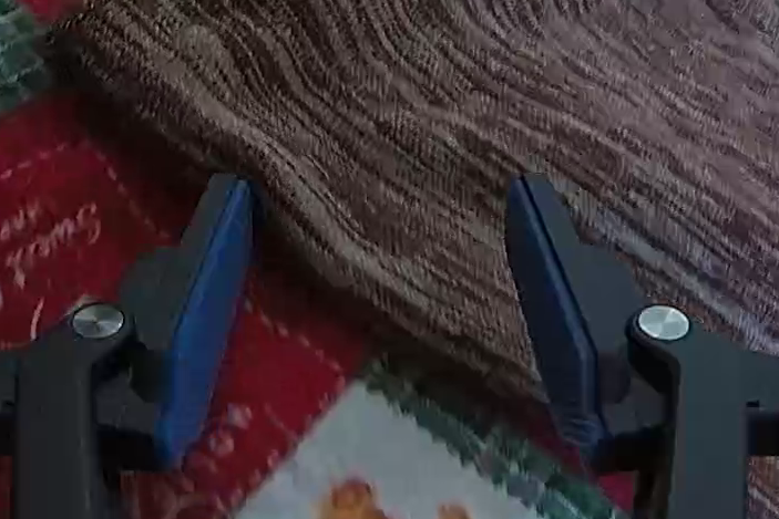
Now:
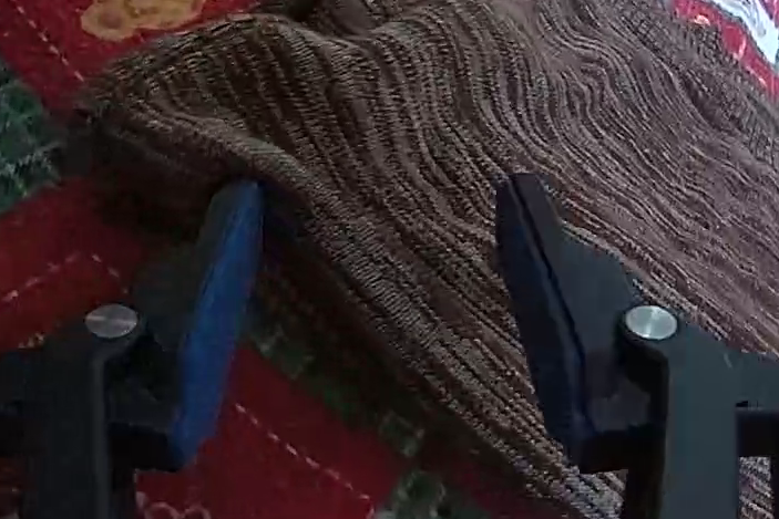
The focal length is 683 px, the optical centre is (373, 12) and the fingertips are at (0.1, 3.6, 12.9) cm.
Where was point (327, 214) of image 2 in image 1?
[288, 94]
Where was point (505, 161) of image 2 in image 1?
[480, 57]
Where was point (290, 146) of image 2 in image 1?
[261, 49]
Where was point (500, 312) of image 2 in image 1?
[482, 196]
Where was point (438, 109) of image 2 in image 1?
[402, 9]
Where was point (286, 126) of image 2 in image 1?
[256, 32]
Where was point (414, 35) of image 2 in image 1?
out of view
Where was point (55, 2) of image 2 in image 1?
out of view
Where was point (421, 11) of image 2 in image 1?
out of view
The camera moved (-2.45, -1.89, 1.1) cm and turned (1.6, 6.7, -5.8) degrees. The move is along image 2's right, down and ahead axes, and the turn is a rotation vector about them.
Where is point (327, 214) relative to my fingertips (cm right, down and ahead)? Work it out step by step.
Match in image 1: (288, 94)
Lens distortion: small
Without the rotation = (288, 94) rotated by (-1.6, -6.7, 5.8) degrees = (196, 102)
Disparity in x = 196 - 327 = -131 px
Pixels from centre = 196 - 373 = -177 px
Depth = (focal length * move right - pixels from centre * move ahead) / disparity = (683 * (-2.45) - (-177) * 1.1) / (-131) = (-1673.35 - (-194.7)) / (-131) = -1478.65 / (-131) = 11.3 cm
Right of the camera = (x - centre x) * depth / focal length = (327 - 373) * 11.3 / 683 = -0.8 cm
Down from the camera = (y - centre y) * depth / focal length = (214 - 12) * 11.3 / 683 = 3.3 cm
Offset = (right, down, depth) - fingertips = (-0.8, 3.3, 11.3) - (0.1, 3.6, 12.9) = (-0.9, -0.3, -1.6) cm
If I closed now, would that point be between the fingertips? yes
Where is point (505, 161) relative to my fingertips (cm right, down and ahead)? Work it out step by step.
Match in image 1: (480, 57)
Lens distortion: small
Without the rotation = (480, 57) rotated by (-1.6, -6.7, 5.8) degrees = (394, 82)
Disparity in x = 394 - 505 = -111 px
Pixels from centre = 394 - 373 = 21 px
Depth = (focal length * move right - pixels from centre * move ahead) / disparity = (683 * (-2.45) - 21 * 1.1) / (-111) = (-1673.35 - 23.1) / (-111) = -1696.45 / (-111) = 15.3 cm
Right of the camera = (x - centre x) * depth / focal length = (505 - 373) * 15.3 / 683 = 3.0 cm
Down from the camera = (y - centre y) * depth / focal length = (161 - 12) * 15.3 / 683 = 3.3 cm
Offset = (right, down, depth) - fingertips = (3.0, 3.3, 15.3) - (0.1, 3.6, 12.9) = (2.9, -0.3, 2.4) cm
If I closed now, would that point be between the fingertips? no
